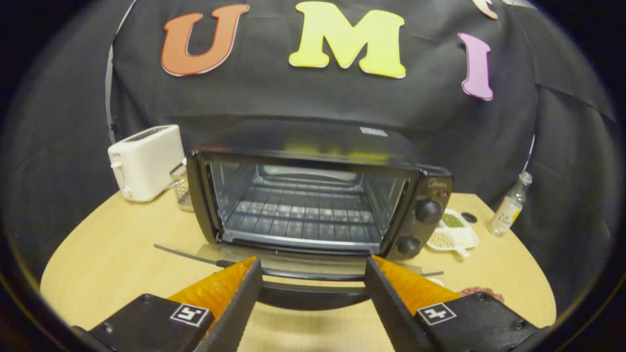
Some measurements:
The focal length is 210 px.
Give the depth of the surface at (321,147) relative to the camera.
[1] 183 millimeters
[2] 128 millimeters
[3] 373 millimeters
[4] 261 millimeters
[4]
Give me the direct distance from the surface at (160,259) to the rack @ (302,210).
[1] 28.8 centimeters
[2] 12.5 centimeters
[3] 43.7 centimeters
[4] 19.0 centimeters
[1]
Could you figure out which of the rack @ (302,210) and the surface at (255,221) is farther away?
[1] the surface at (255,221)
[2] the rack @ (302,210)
[2]
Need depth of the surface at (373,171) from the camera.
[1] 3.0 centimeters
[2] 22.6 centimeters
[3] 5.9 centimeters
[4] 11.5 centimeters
[2]
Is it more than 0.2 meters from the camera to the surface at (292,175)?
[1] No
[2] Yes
[2]
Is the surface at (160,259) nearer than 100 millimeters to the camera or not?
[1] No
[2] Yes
[1]
